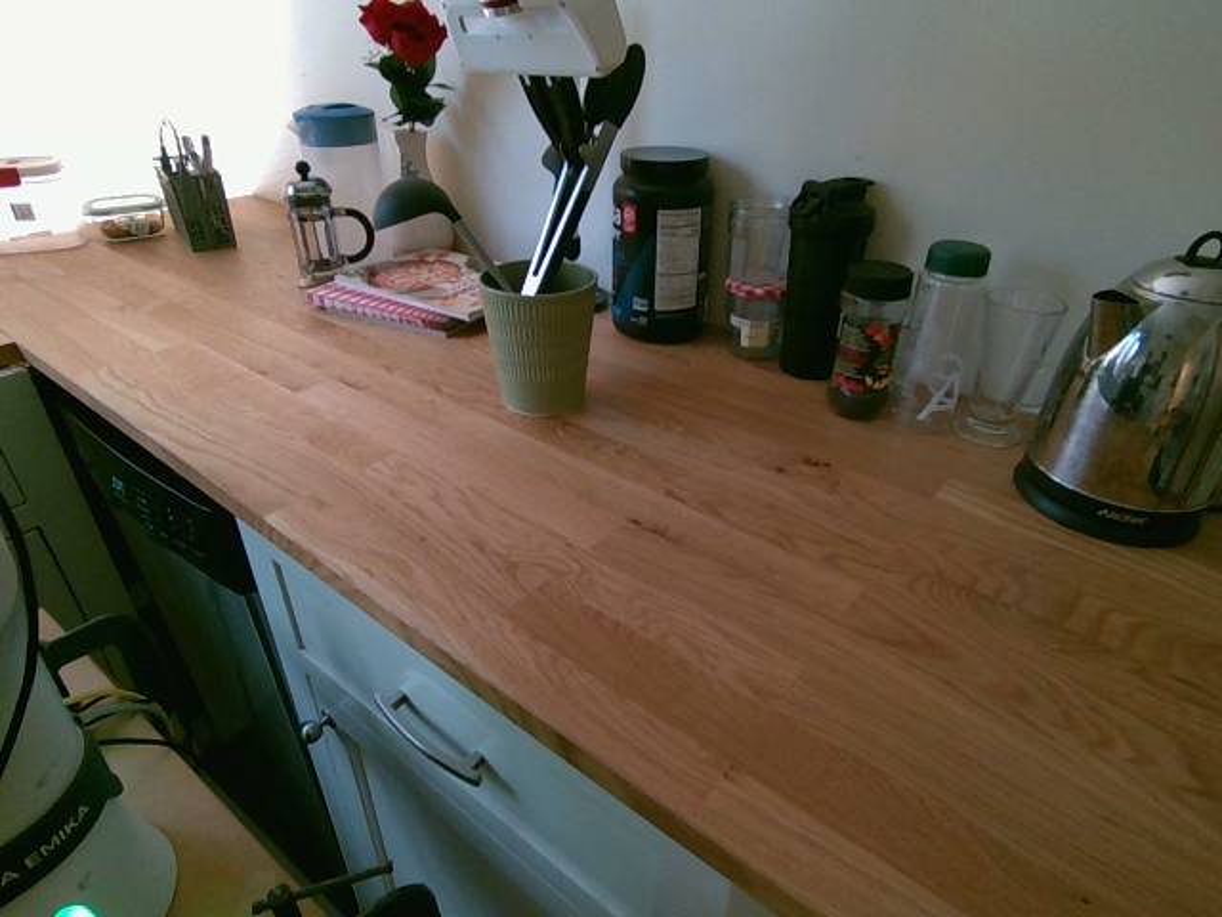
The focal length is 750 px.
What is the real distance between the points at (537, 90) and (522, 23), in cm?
6.5
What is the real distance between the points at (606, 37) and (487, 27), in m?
0.137
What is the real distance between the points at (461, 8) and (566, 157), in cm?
15.8
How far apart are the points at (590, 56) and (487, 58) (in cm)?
14.3
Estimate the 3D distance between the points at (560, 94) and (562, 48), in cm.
6.1
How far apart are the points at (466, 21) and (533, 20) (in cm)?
9.5
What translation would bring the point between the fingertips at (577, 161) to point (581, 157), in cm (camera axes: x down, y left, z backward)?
-0.1, -0.4, 0.8
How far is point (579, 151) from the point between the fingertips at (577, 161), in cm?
1.5
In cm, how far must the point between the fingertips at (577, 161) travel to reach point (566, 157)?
1.5
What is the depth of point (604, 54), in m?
0.620
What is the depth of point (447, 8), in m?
0.697
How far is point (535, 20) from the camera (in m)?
0.638
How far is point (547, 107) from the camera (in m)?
0.719
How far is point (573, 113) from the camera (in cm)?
72.2
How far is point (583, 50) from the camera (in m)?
0.623
